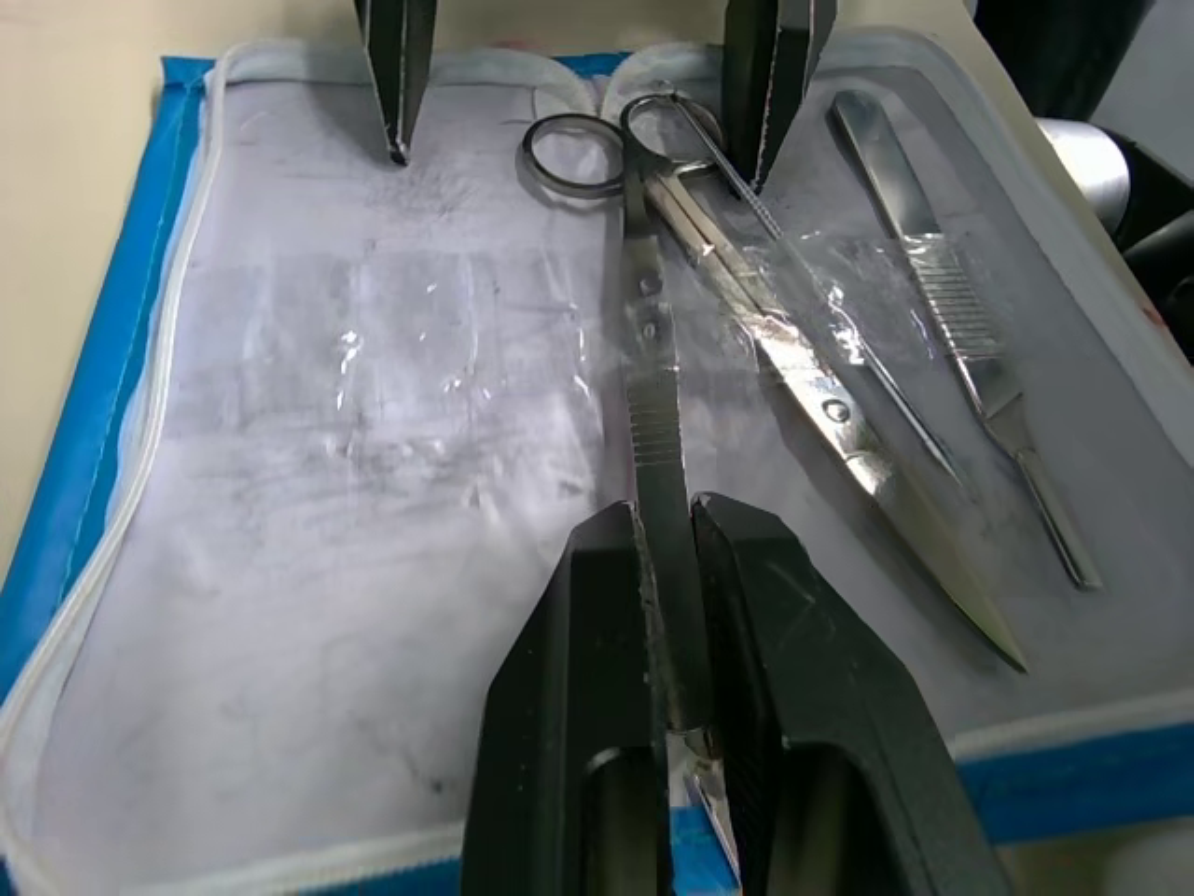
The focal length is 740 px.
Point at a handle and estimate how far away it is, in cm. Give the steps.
Pixel: (1064, 532)
Edges: (1022, 450), (1091, 589)
Apparent size = √((1091 − 1022)² + (589 − 450)²) = 155 px
Physical size ≈ 2.5 cm
Depth = focal length × physical size / apparent size = 740 × 2.5 / 155 = 11.9 cm
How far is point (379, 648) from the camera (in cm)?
10.5
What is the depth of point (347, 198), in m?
0.151
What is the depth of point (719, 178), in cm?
15.4
